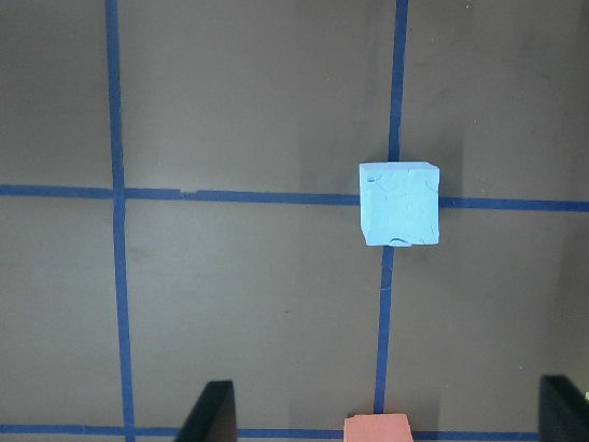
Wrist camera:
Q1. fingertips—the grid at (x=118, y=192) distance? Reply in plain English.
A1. Measured from the fingertips, the grid at (x=118, y=192) is 36.4 centimetres away.

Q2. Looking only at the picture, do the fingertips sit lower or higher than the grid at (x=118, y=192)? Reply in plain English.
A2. The fingertips are lower in the picture.

